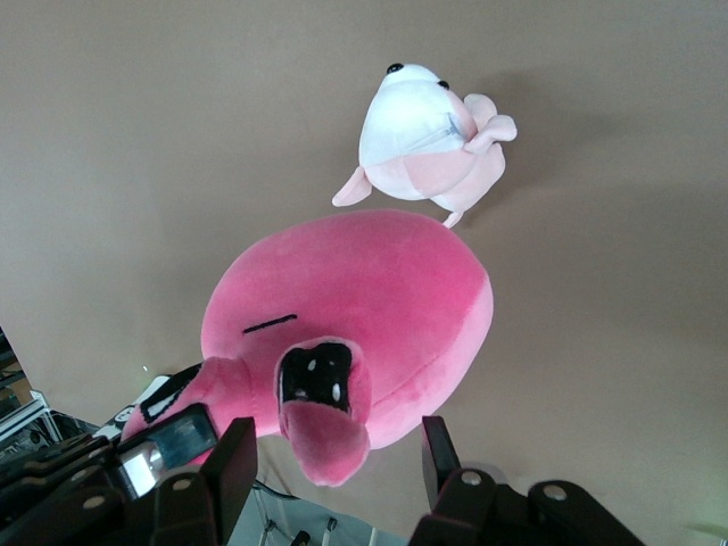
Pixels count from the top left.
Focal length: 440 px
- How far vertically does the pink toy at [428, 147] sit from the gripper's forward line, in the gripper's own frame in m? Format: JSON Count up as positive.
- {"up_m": 0.139}
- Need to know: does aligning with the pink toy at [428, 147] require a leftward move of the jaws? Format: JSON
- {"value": false}
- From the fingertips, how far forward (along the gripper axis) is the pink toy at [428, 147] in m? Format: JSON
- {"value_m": 0.204}
